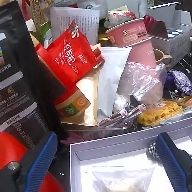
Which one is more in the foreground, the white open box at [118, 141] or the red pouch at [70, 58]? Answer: the white open box
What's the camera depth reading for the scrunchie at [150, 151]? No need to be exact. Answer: 25 centimeters
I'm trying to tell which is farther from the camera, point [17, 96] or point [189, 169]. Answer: point [17, 96]
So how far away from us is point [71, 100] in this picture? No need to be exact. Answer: 23 centimeters
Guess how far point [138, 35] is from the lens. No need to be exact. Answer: 28 centimeters
